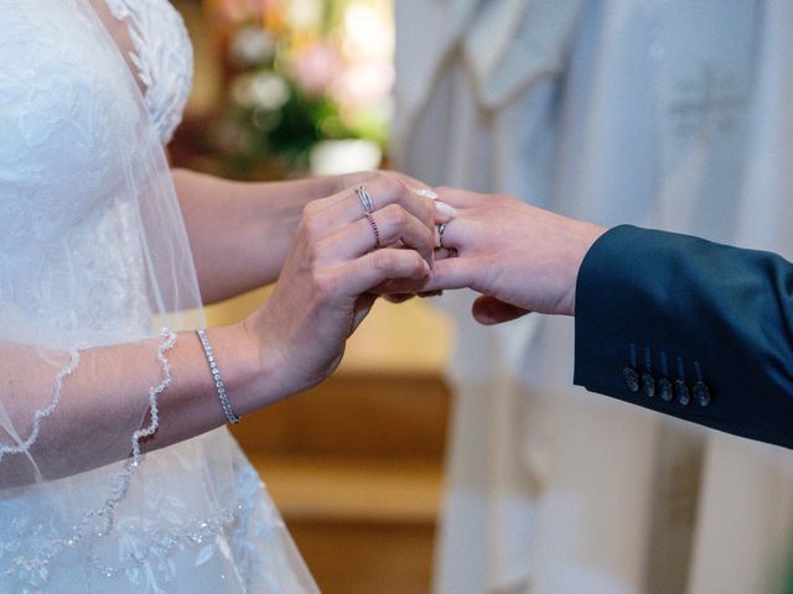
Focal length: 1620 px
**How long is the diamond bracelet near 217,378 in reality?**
About 6.0 cm.

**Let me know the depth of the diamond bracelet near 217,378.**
About 95.4 cm.

